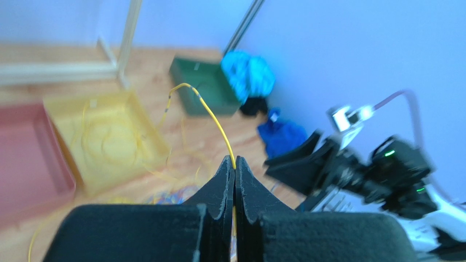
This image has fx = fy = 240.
Query: where is the green tray @ (201, 74) relative to the yellow tray @ (115, 148) in camera left/right, up/down, forward/back terms? Report lengths in inches.
Result: right 5.9, up 9.8, forward 12.3
Query: Which direction, right or left, gets the green tray @ (201, 74) over to the red tray @ (38, 184)?
Result: left
Query: Toward the red tray @ (38, 184) in the image: is the green tray @ (201, 74) moved up or down?
Result: down
